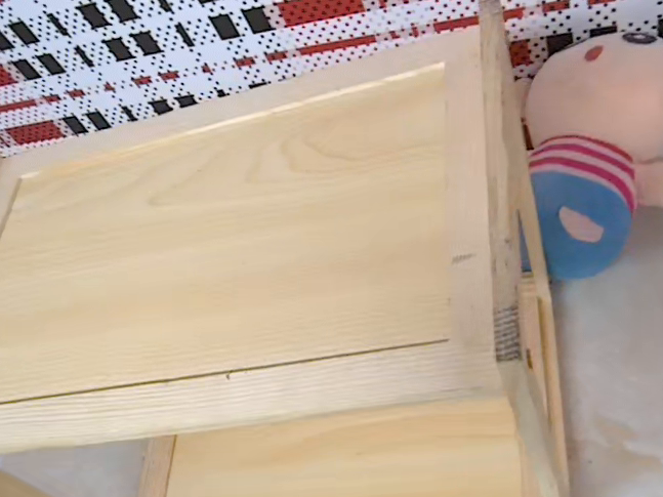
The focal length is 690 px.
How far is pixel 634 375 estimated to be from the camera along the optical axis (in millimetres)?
443

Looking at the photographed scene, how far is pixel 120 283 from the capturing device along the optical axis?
34.5 cm

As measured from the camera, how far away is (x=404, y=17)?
547 millimetres

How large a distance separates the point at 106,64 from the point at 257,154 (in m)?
0.338

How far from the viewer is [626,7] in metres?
0.505

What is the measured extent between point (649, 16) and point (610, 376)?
0.780ft

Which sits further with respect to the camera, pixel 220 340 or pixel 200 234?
pixel 200 234

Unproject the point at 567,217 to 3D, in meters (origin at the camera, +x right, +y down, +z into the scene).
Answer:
(0.153, -0.016, 0.452)

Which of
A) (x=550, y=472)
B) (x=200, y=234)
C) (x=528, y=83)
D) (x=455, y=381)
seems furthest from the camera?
(x=528, y=83)

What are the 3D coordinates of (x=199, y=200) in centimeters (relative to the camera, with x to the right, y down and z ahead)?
(-6.7, -2.1, 35.9)

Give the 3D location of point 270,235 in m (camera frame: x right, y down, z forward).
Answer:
(-0.028, -0.004, 0.327)

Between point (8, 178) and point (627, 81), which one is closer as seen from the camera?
point (8, 178)

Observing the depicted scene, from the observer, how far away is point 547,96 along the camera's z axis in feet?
1.634

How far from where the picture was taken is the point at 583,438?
1.412 ft

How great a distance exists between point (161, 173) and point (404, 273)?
0.160m

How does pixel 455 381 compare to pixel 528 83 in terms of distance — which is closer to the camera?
pixel 455 381

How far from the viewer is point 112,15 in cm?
59.7

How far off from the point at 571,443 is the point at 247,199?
25.6cm

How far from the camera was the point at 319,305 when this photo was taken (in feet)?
0.958

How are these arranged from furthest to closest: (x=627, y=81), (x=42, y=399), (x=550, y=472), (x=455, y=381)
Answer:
(x=627, y=81)
(x=42, y=399)
(x=550, y=472)
(x=455, y=381)

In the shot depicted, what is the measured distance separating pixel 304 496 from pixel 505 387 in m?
0.262

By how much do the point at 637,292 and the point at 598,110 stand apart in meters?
0.119

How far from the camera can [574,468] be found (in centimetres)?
42.1
